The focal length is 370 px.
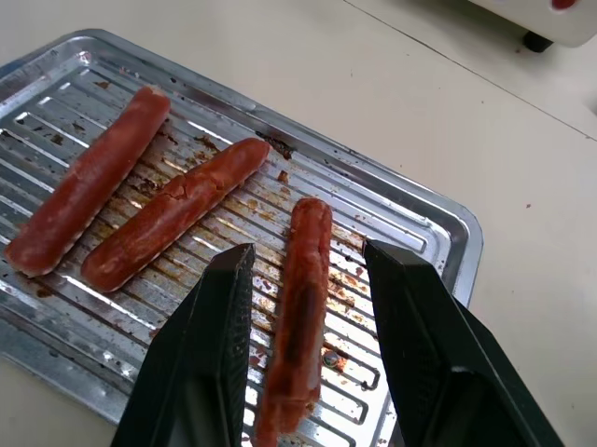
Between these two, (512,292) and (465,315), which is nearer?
(465,315)

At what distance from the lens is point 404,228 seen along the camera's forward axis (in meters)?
0.192

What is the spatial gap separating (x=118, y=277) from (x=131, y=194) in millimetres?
48

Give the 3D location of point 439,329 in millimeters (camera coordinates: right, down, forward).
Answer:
(24, 18, 61)

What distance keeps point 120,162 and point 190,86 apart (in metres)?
0.069

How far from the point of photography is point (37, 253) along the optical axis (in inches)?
5.41

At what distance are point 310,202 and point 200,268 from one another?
2.40 inches

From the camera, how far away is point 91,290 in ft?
0.483

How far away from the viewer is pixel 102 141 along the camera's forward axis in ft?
0.537

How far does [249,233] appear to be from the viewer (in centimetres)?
17.6

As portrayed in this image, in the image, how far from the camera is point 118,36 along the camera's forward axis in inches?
8.51

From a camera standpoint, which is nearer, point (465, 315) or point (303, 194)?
point (465, 315)

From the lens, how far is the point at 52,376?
12.3 centimetres

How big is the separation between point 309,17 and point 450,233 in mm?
202

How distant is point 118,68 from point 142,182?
0.269 feet

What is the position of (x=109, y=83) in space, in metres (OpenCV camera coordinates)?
(-0.103, -0.079, 0.204)

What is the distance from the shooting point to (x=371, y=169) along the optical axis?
0.200m

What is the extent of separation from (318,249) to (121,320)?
0.282 ft

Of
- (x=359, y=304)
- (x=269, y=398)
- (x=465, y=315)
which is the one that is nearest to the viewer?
(x=465, y=315)

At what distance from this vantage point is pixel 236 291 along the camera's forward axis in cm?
7.3

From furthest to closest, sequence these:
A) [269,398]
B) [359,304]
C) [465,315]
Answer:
[359,304]
[269,398]
[465,315]

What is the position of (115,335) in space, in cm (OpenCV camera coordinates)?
(-6.8, 4.3, 14.0)

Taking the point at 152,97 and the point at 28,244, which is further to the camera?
the point at 152,97
